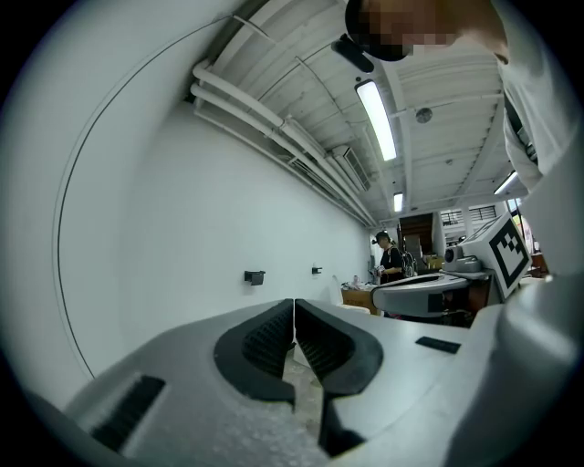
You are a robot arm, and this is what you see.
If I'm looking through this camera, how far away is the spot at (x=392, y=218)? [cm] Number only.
416.8
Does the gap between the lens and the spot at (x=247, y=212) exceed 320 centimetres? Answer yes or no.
No.
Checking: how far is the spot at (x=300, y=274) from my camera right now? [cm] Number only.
182.5
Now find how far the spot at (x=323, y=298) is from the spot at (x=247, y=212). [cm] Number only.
188.1
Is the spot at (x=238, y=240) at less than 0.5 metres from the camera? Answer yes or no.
No.
